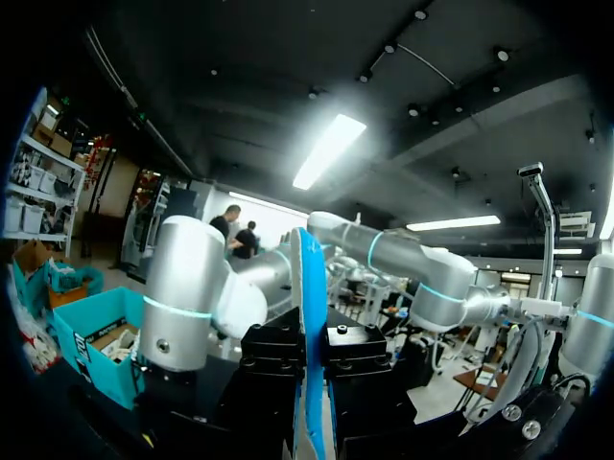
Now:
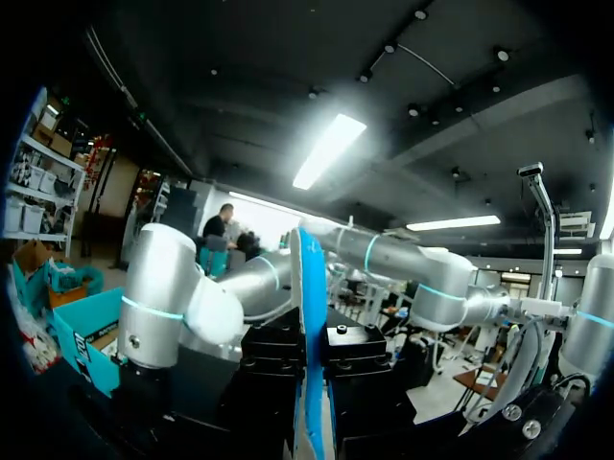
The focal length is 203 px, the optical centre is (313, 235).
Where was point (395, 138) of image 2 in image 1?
[395, 138]
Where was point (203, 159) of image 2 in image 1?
[203, 159]
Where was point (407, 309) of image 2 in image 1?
[407, 309]
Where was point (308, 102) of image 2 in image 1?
[308, 102]
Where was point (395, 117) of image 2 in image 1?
[395, 117]
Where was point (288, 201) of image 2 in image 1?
[287, 201]
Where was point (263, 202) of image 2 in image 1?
[262, 202]
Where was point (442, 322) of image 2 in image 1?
[442, 322]
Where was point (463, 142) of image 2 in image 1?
[463, 142]
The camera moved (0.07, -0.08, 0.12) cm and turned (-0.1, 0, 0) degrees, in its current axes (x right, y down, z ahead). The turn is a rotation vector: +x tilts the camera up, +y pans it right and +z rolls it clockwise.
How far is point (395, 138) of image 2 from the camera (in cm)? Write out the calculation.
In image 1: (395, 138)
Lens distortion: too large to triangulate
Estimated depth ≈ 235.4 cm
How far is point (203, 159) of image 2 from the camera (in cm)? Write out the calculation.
In image 1: (203, 159)
Lens distortion: too large to triangulate
Estimated depth ≈ 422.7 cm
